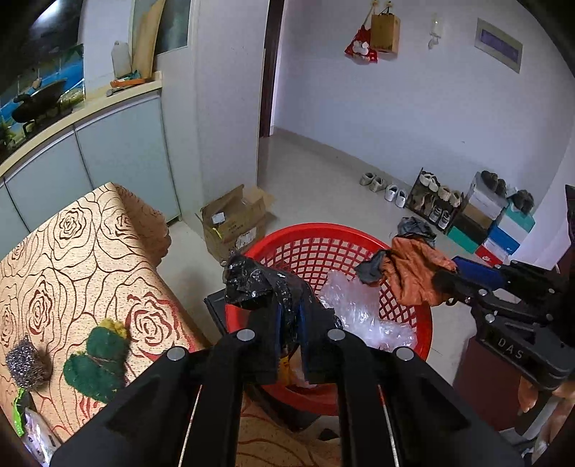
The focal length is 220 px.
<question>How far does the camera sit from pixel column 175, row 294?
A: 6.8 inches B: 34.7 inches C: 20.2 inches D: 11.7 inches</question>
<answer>B</answer>
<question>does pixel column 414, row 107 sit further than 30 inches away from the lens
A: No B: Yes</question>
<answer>B</answer>
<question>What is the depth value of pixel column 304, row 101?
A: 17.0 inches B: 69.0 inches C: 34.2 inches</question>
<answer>B</answer>
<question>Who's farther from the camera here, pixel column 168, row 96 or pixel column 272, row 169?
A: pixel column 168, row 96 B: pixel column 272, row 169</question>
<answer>B</answer>
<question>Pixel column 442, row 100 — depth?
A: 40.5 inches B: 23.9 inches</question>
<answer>A</answer>
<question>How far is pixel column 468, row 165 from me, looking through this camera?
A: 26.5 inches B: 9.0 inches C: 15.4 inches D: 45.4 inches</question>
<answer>D</answer>
